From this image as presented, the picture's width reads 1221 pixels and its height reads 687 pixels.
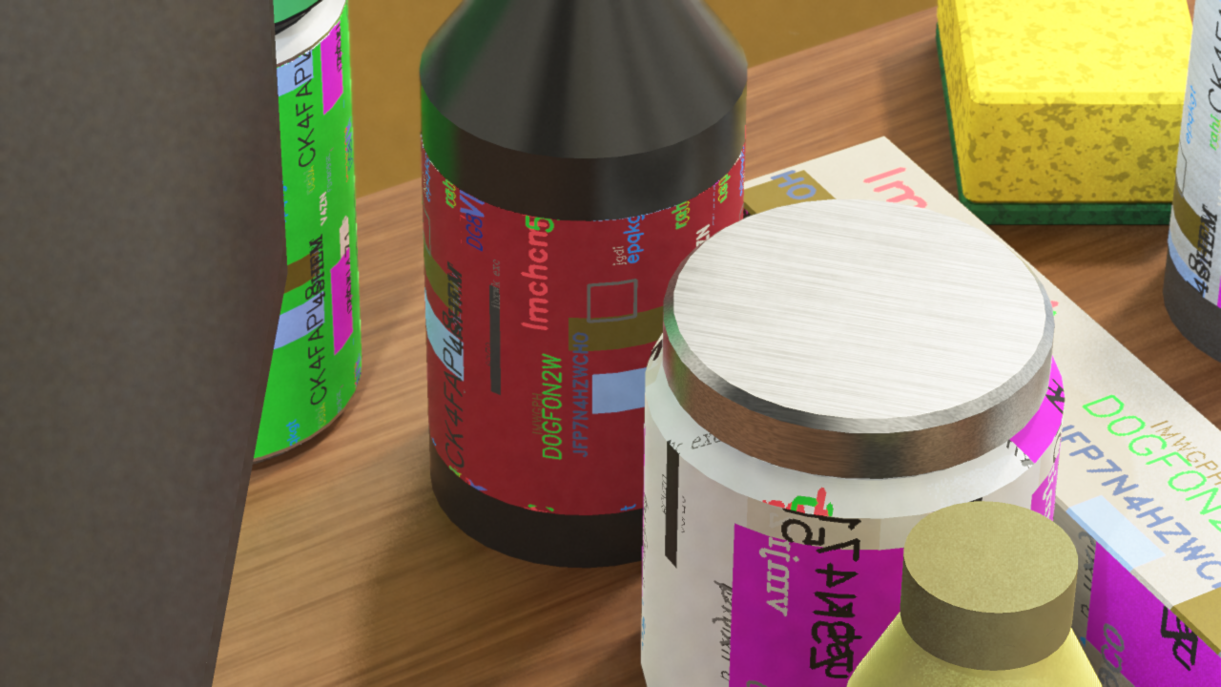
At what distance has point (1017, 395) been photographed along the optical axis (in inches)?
29.00

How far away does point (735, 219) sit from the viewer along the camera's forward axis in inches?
31.98

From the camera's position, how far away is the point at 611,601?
831 millimetres

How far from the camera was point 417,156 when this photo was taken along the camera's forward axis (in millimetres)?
2642

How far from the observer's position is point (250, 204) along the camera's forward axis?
662 mm

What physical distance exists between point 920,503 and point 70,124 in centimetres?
29.3

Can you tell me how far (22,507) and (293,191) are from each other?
1.247 feet

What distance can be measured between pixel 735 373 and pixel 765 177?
0.544 feet

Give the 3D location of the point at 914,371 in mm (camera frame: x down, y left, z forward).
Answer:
(5, -58, 737)

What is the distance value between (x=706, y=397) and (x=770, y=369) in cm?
1.3

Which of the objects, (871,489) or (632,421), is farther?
(632,421)

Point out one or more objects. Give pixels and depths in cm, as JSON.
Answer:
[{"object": "sponge", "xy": [1065, 108], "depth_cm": 92.5}]

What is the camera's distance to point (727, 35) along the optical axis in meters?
0.802

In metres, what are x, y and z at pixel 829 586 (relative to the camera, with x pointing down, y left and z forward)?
(0.047, -0.042, 0.744)

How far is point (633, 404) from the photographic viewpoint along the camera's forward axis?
2.675 ft

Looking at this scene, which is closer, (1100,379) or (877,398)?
(877,398)

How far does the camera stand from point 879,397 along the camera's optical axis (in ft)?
2.397
